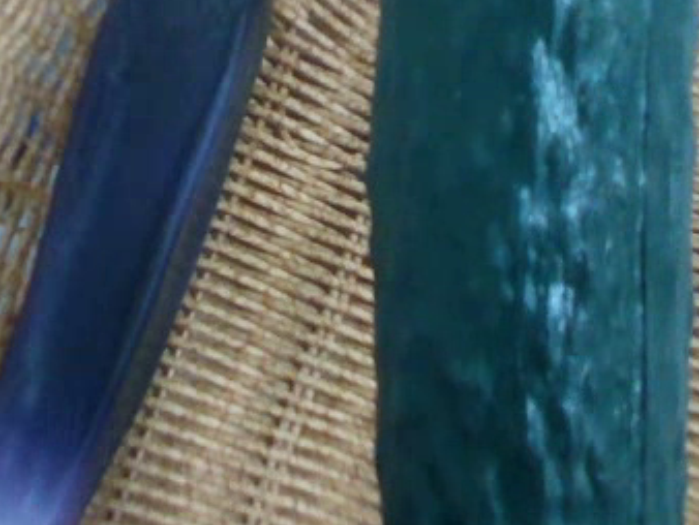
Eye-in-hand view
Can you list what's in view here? A dark purple-blue item, a dark green item, a woven surface
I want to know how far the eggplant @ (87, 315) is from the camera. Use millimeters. 275
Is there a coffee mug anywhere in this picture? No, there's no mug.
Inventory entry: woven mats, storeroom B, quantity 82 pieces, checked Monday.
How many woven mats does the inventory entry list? 82 pieces
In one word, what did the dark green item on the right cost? Unknown
